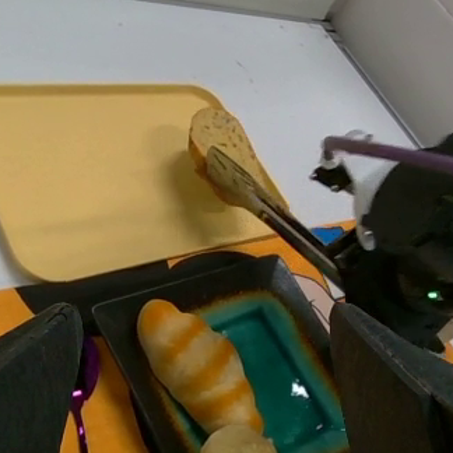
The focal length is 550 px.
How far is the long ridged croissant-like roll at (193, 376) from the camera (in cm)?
41.1
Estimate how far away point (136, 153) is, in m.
0.556
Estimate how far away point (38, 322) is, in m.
0.124
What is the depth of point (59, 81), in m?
0.570
